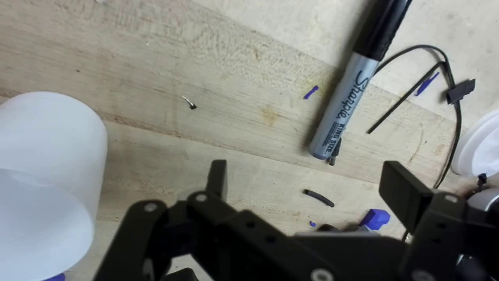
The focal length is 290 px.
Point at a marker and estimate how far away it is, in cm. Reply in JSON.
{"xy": [387, 14], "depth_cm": 19.6}
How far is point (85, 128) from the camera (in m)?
0.168
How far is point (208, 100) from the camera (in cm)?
20.9
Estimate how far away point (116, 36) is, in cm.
17.1
